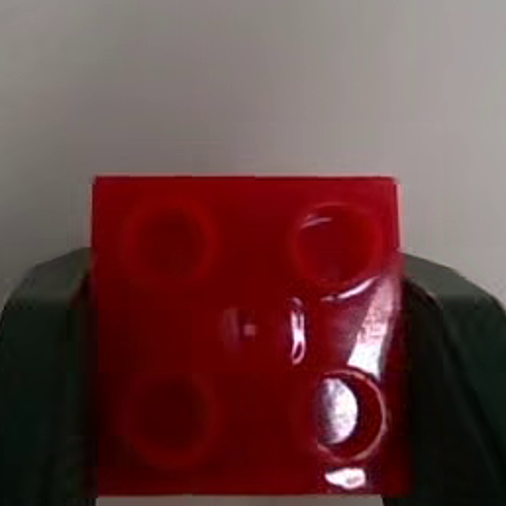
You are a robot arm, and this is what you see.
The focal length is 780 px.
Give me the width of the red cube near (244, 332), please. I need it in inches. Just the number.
1.2
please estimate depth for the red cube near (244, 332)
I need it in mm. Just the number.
77
